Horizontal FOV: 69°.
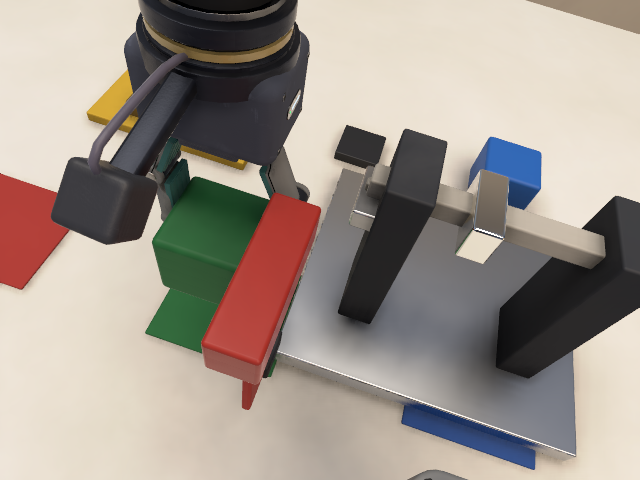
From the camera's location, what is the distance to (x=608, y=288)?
278 mm

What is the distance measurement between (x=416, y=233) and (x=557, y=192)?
349mm

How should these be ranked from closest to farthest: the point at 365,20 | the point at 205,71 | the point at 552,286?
the point at 205,71
the point at 552,286
the point at 365,20

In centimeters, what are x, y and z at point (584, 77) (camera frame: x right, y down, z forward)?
(40.1, -24.7, 71.0)

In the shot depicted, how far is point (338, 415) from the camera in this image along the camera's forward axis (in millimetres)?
370

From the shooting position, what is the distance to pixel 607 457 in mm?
383

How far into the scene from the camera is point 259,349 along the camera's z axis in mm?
173

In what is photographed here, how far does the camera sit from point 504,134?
0.603 meters

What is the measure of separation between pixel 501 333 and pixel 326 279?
0.158 meters

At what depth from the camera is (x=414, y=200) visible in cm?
26.9

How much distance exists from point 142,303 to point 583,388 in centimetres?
39.3

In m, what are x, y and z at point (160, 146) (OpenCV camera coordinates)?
(-0.060, -0.035, 0.175)

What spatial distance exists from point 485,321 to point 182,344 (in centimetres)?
26.3

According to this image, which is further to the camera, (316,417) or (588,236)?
(316,417)

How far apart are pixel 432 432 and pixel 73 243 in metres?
0.350

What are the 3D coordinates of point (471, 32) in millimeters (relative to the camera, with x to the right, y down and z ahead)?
(238, -327, 736)

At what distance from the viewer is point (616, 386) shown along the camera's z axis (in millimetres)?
421

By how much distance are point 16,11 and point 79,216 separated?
0.613m

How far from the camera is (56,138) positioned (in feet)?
1.606

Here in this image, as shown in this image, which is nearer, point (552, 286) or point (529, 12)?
point (552, 286)

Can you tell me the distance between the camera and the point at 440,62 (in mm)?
675

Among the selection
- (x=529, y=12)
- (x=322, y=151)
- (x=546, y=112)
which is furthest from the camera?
(x=529, y=12)

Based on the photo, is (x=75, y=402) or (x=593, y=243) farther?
(x=75, y=402)
